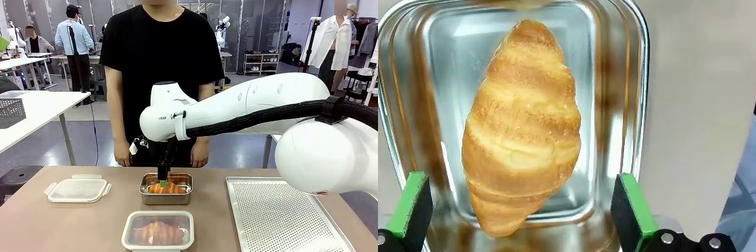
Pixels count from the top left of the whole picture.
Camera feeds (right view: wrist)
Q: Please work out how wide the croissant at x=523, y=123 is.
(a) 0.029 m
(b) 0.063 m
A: b
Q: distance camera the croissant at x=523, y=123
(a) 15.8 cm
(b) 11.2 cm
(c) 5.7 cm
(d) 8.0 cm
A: a
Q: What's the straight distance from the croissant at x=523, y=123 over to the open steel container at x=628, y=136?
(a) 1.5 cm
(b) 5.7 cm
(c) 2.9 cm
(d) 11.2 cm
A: b
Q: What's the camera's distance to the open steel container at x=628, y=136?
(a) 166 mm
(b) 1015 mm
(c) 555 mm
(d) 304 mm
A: a
